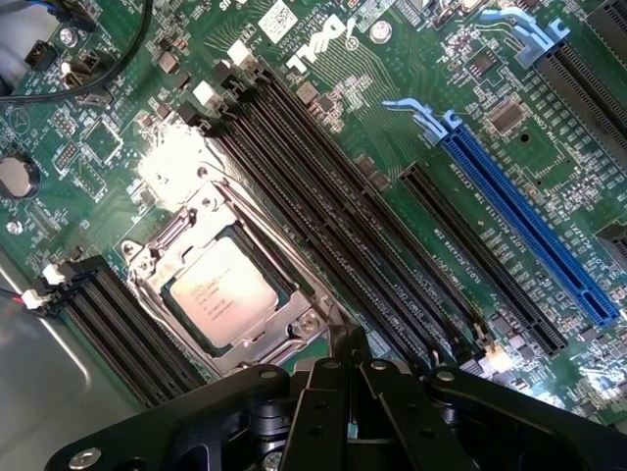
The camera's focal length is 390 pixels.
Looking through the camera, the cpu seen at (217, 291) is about 17 centimeters away.
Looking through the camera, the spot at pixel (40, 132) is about 19 centimeters away.
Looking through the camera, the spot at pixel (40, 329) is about 20 centimeters away.
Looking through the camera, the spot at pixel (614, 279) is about 14 centimeters away.
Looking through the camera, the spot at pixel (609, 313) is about 14 centimeters away.
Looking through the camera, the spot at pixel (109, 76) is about 16 centimeters away.
